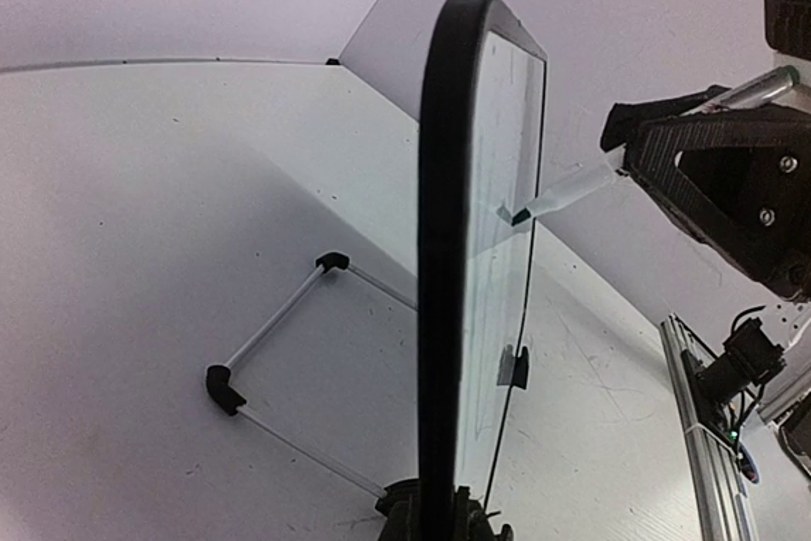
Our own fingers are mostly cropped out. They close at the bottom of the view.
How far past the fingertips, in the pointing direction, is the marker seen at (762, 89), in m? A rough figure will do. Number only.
0.10
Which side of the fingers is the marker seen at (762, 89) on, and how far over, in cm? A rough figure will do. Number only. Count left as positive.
-12
